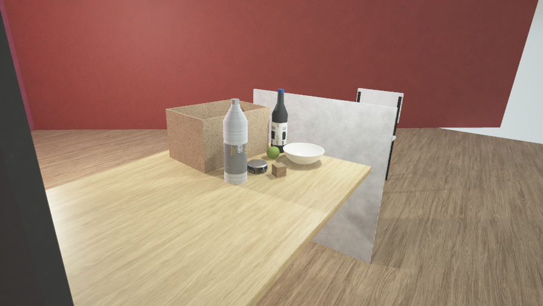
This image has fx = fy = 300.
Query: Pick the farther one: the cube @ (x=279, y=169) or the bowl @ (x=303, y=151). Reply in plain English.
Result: The more distant is the bowl.
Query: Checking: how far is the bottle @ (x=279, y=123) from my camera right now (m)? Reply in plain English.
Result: The bottle @ (x=279, y=123) sits about 1.4 metres away.
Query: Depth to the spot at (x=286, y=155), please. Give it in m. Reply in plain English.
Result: Looks like 1.3 metres.
